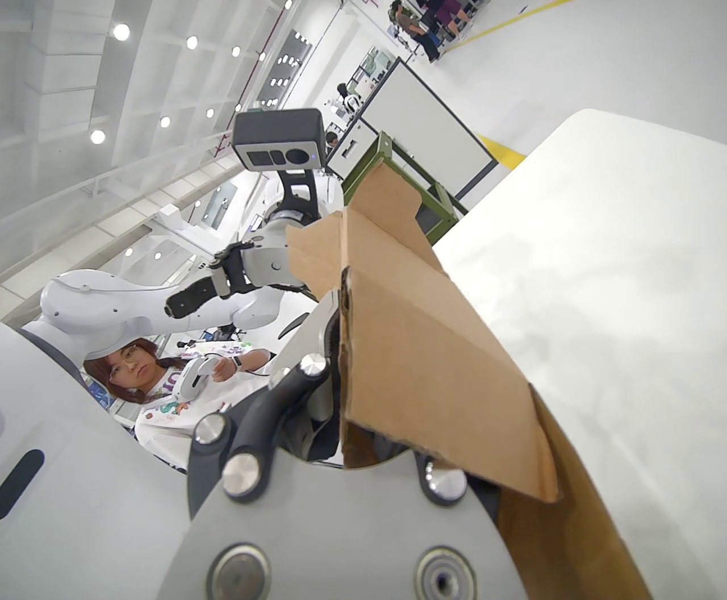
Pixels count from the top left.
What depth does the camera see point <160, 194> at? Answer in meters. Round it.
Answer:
5.46 meters
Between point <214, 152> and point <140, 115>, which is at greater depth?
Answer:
Point <214, 152>
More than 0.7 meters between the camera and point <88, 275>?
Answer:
Nope
